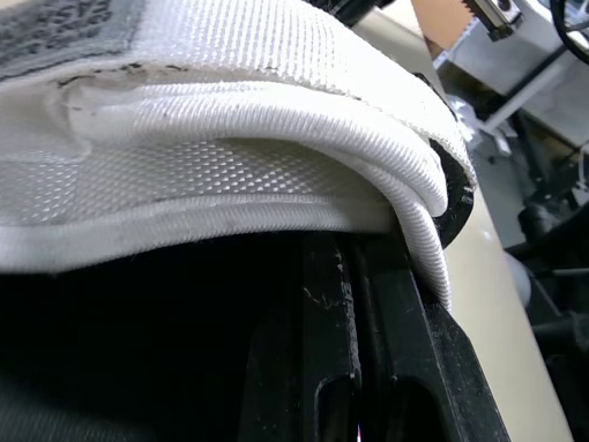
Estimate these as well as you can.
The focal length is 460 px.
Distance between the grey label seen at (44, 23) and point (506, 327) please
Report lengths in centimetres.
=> 20.1 cm
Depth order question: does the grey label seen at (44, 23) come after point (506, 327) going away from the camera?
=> nope
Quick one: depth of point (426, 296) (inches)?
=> 2.8 in
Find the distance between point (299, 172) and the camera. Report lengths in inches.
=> 2.6 in
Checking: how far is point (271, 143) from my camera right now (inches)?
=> 2.5 in
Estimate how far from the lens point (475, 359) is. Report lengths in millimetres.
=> 62 mm
